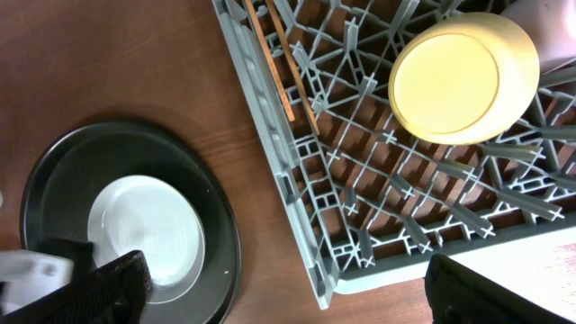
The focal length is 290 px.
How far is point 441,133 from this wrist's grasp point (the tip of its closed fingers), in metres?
0.22

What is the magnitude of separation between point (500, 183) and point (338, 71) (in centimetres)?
21.5

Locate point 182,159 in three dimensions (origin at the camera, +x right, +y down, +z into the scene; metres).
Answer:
(-0.143, -0.002, 0.404)

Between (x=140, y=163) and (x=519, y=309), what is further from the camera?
(x=140, y=163)

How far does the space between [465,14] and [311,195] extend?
23.3 centimetres

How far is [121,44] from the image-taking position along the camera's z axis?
409 mm

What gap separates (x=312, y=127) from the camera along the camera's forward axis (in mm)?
347

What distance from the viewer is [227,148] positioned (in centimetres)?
39.3

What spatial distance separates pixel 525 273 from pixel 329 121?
0.29 meters

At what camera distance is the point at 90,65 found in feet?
1.39

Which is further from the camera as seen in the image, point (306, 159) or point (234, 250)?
point (234, 250)

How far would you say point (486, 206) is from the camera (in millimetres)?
331

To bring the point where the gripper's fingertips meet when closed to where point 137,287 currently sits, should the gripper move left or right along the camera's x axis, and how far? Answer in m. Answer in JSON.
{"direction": "left", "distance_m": 0.045}

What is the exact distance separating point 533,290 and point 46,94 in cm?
70.8

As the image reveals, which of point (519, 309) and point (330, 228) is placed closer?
point (519, 309)

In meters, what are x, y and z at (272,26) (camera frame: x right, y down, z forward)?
(-0.016, -0.162, 0.349)

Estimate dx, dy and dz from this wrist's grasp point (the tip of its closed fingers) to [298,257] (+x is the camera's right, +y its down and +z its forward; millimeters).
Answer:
(17, 94, 294)

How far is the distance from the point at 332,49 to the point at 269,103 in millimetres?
107

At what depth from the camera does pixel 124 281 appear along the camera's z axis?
0.267ft

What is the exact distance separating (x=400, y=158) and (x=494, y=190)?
0.10 m

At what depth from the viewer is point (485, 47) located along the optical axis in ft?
0.71

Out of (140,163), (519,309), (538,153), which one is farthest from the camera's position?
(140,163)

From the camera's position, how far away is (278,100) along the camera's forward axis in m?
0.34

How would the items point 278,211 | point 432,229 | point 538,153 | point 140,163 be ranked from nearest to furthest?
point 538,153 < point 432,229 < point 278,211 < point 140,163

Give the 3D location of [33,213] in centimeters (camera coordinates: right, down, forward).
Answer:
(-39.6, 8.3, 45.5)

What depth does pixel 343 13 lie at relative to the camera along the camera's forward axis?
337 millimetres

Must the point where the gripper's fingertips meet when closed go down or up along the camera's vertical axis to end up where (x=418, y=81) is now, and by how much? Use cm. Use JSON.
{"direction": "up", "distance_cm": 10.4}
